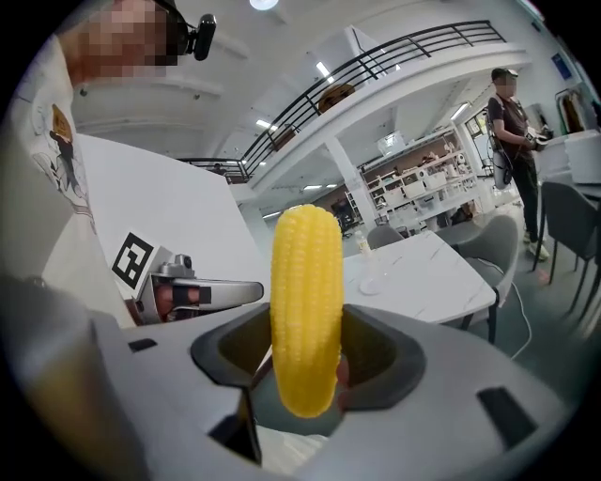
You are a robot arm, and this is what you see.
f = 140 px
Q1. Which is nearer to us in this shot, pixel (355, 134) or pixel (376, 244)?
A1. pixel (376, 244)

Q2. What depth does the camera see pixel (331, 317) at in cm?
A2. 10

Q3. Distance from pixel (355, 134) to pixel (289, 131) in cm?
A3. 160

